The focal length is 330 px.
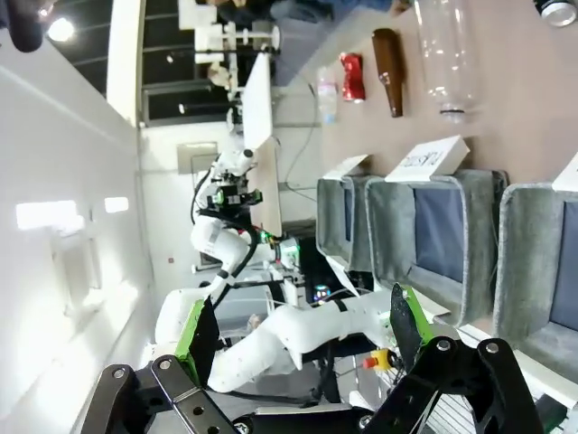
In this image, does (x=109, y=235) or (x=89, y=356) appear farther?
(x=109, y=235)

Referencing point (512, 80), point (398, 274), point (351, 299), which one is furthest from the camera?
point (351, 299)

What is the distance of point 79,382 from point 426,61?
2812 mm

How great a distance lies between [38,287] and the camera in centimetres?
177.5

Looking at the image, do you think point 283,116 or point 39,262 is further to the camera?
point 283,116

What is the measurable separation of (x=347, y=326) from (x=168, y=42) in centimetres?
651.2

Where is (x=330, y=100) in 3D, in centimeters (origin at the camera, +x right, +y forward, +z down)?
(13.6, 99.8, -38.9)

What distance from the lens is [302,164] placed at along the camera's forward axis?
2619 mm

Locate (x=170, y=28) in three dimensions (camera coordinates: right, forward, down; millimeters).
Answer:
(-2370, 5516, -3894)

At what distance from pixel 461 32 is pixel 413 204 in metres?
0.350

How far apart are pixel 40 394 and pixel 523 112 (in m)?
2.466

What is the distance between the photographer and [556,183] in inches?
9.31

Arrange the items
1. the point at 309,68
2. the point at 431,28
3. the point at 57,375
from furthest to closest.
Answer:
the point at 309,68, the point at 57,375, the point at 431,28

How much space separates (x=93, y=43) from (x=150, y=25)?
1224 millimetres

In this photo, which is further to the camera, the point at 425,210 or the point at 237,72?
the point at 237,72

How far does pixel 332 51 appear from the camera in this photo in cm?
277.5

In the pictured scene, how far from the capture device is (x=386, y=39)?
1.926 ft

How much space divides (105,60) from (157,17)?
4.720 ft

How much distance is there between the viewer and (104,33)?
4.938 meters

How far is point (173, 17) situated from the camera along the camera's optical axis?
17.979 feet

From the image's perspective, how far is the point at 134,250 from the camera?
4437 mm

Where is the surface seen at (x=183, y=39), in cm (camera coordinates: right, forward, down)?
(-206.7, 559.1, -362.2)

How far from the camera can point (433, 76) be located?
0.493m
